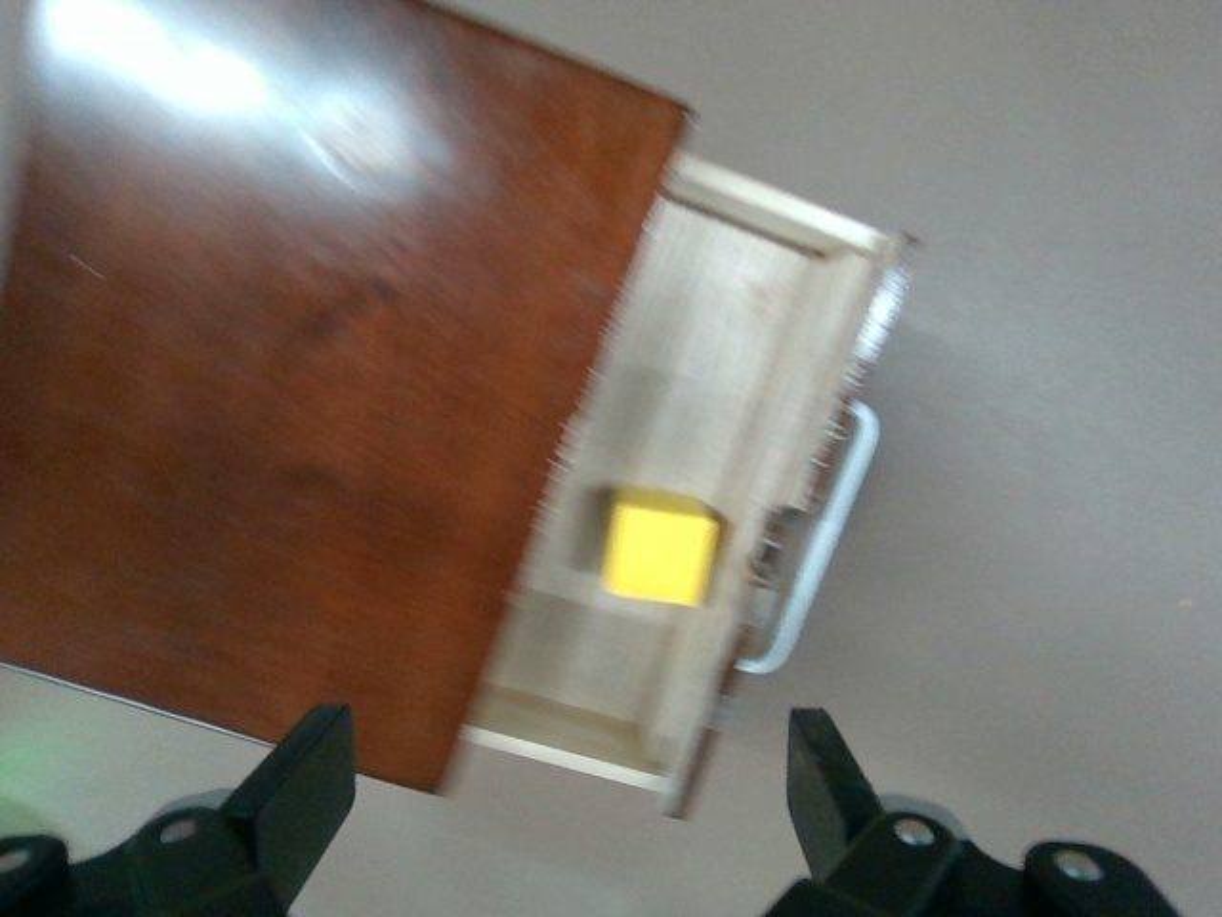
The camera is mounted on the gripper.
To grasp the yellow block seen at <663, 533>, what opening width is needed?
I'd put it at 5.7 centimetres.
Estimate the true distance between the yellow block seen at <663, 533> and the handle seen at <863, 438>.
They're about 13.0 centimetres apart.
